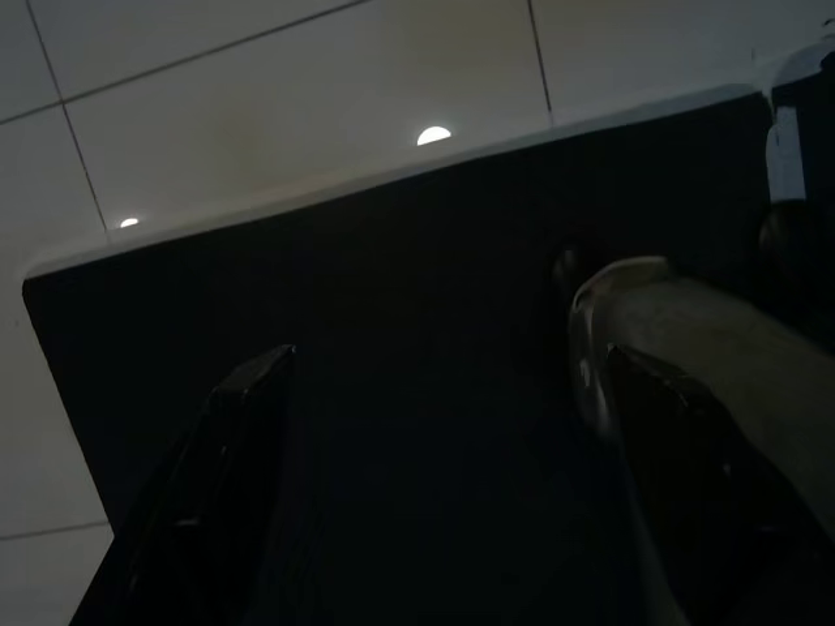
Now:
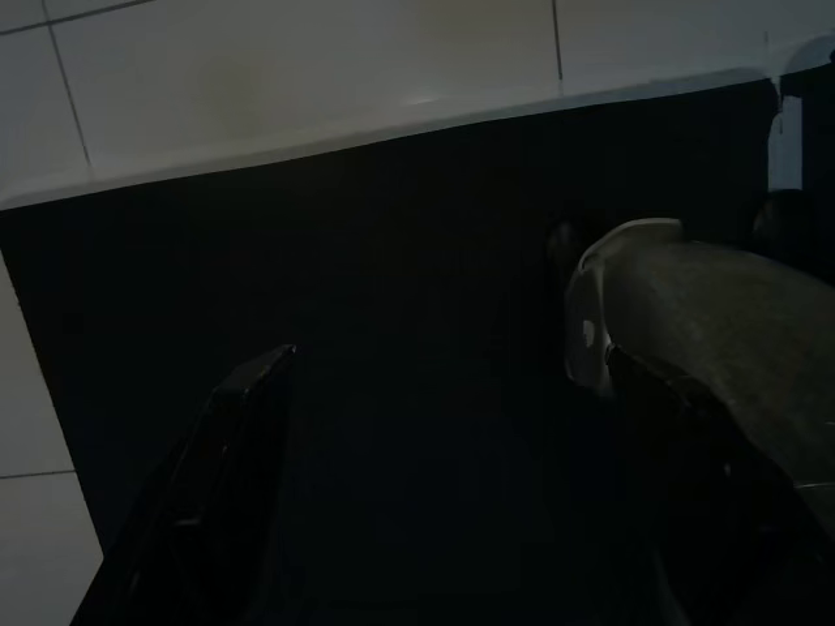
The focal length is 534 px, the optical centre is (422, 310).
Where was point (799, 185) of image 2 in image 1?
[802, 195]
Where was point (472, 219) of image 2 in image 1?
[477, 253]
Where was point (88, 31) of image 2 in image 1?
[98, 105]
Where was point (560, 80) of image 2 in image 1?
[549, 111]
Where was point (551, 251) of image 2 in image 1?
[557, 278]
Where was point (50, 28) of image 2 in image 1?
[63, 106]
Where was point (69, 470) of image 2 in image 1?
[103, 521]
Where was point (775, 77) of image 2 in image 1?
[766, 90]
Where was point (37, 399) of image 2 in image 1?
[70, 456]
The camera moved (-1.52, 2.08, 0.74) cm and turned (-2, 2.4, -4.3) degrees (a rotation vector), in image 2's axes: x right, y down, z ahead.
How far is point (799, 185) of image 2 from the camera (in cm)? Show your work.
In image 1: (802, 195)
Lens distortion: small
Without the rotation = (802, 195) rotated by (2, -2.4, 4.3) degrees = (780, 206)
Parallax in y = 206 - 185 = 21 px
Pixels from centre = 206 - 310 = -104 px
Depth = (focal length * move down - pixels from centre * move ahead) / parallax = (534 * 2.08 - (-104) * 0.74) / 21 = (1110.72 - (-76.96)) / 21 = 1187.68 / 21 = 56.6 cm
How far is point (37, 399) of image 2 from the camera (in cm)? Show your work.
In image 1: (70, 456)
Lens distortion: small
Without the rotation = (70, 456) rotated by (2, -2.4, 4.3) degrees = (30, 412)
Parallax in y = 412 - 399 = 13 px
Pixels from centre = 412 - 310 = 102 px
Depth = (focal length * move down - pixels from centre * move ahead) / parallax = (534 * 2.08 - 102 * 0.74) / 13 = (1110.72 - 75.48) / 13 = 1035.24 / 13 = 79.6 cm
